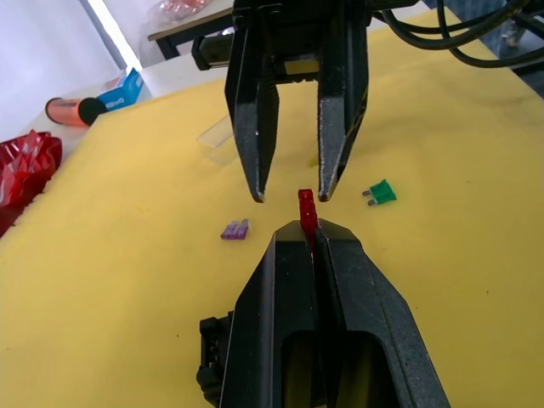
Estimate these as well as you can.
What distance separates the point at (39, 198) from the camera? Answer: Along the camera's viewing axis, the point at (39, 198) is 400 millimeters out.
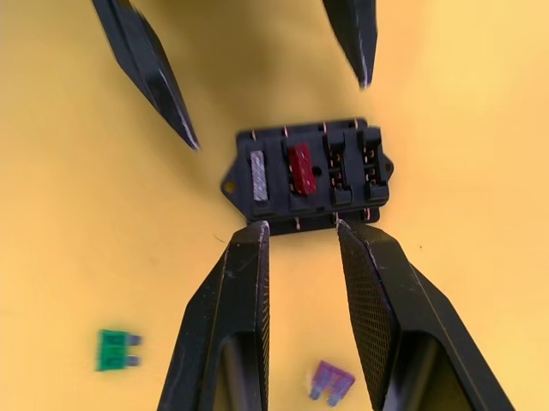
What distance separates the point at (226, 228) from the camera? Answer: Along the camera's viewing axis, the point at (226, 228) is 168 millimeters out.
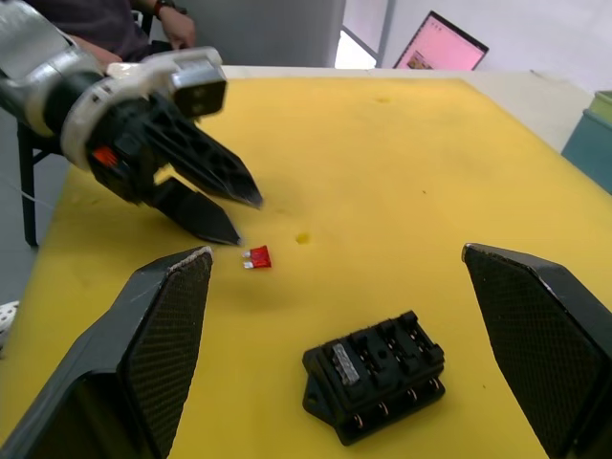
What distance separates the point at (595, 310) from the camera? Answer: Along the camera's viewing axis, the point at (595, 310) is 65 millimeters out.
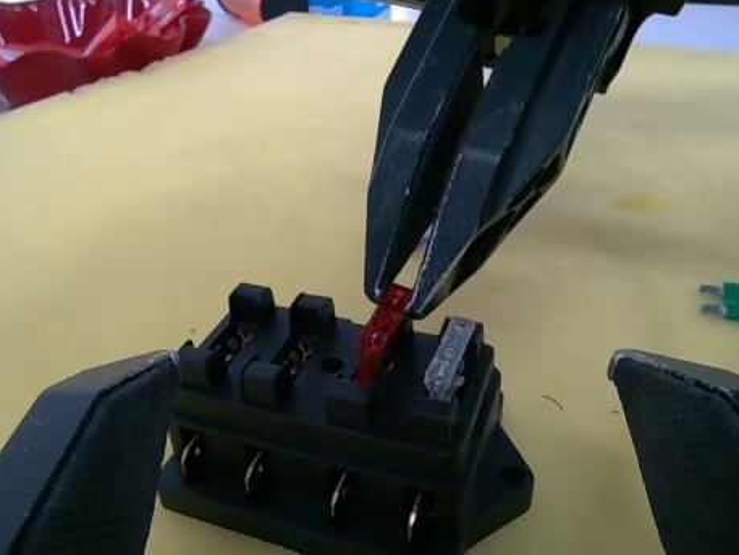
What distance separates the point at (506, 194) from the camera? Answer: Along the camera's viewing axis, the point at (506, 194) is 117 millimeters out.
